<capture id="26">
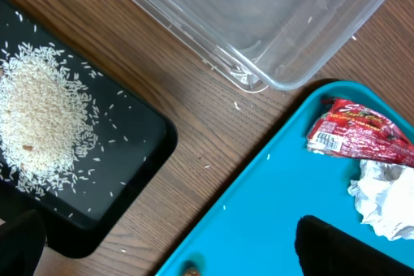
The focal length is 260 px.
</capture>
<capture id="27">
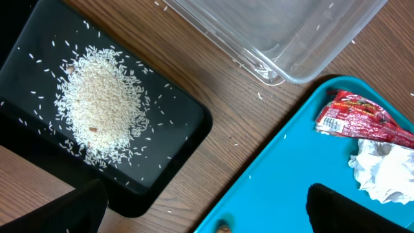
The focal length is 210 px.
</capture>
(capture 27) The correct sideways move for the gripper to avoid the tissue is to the left.
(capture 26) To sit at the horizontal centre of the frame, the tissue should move left.
